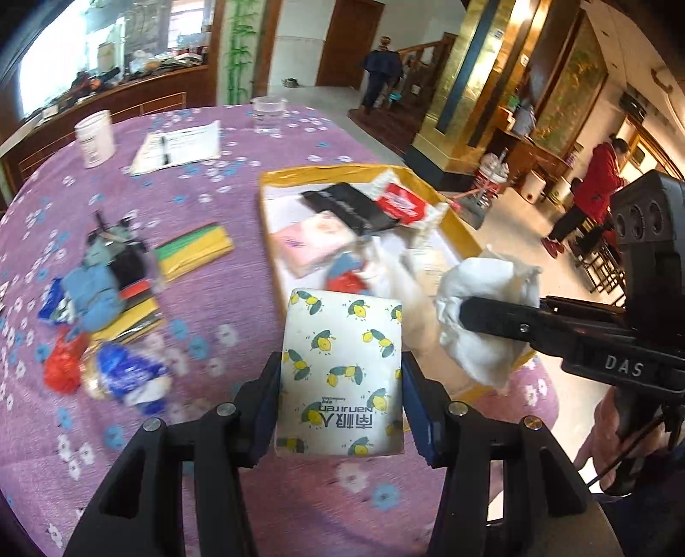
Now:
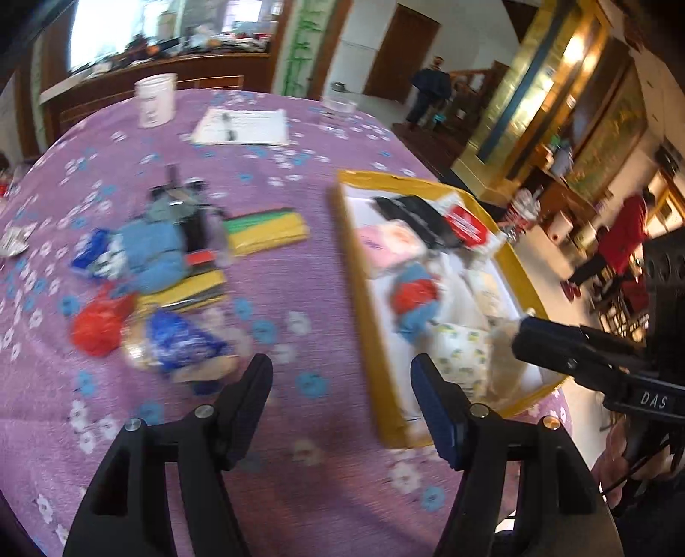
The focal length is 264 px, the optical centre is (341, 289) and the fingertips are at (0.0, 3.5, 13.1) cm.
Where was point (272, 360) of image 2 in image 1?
[208, 373]
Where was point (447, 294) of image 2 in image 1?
[379, 280]
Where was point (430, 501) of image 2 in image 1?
[381, 499]
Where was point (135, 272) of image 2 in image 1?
[82, 315]
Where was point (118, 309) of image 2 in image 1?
[74, 350]
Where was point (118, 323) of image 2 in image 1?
[75, 362]
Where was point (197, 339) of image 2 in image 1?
[137, 365]
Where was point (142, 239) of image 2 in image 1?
[82, 285]
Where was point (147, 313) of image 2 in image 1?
[96, 349]
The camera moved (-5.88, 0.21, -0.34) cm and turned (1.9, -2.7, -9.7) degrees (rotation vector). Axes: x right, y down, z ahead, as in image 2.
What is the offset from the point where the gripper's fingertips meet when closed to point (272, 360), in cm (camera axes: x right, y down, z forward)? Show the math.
In image 1: (208, 373)
Lens distortion: too large to triangulate
Estimated depth: about 19.6 cm
Right of the camera: about -5.4 cm
Down from the camera: about 5.5 cm
Offset = (right, down, depth) - fingertips = (-5.4, 5.5, 19.6) - (0.0, 3.5, 13.1) = (-5.4, 2.0, 6.5) cm
Between the fingers? no
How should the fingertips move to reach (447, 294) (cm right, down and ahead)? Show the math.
In image 1: (379, 280)
Lens distortion: too large to triangulate
Estimated depth: about 23.3 cm
Right of the camera: about 9.8 cm
Down from the camera: about 0.5 cm
Offset = (right, down, depth) - fingertips = (9.8, 0.5, 23.3) - (0.0, 3.5, 13.1) = (9.8, -3.0, 10.2) cm
Between the fingers? no
